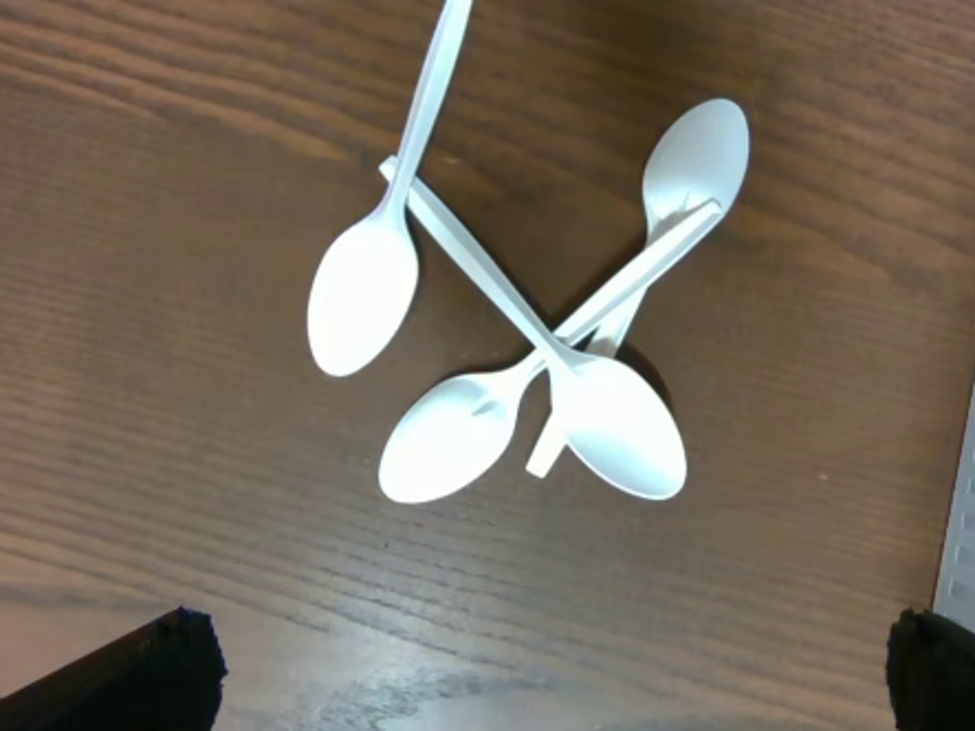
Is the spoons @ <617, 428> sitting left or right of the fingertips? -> right
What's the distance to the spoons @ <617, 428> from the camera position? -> 266 mm
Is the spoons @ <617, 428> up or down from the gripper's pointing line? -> down
